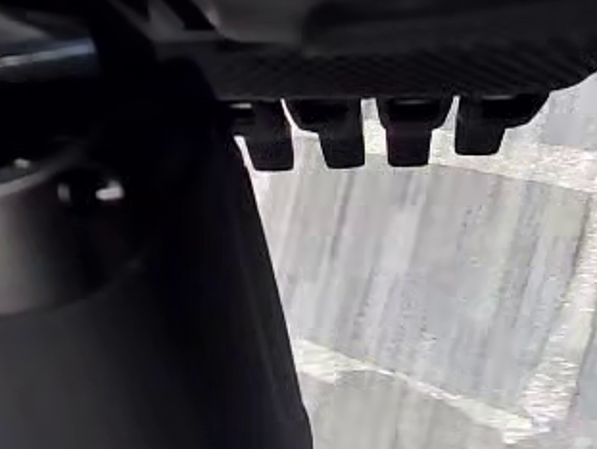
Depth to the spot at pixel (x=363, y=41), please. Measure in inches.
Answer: About 2.4 in.
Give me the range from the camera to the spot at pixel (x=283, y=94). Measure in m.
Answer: Estimated at 0.074 m.
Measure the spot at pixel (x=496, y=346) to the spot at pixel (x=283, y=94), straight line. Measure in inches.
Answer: That's roughly 21.2 in.
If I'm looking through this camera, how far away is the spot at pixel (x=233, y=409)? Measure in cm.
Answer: 6.5 cm.
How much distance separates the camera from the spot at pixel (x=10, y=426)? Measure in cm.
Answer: About 5.1 cm from the camera.
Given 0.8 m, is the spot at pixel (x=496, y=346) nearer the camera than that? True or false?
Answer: true
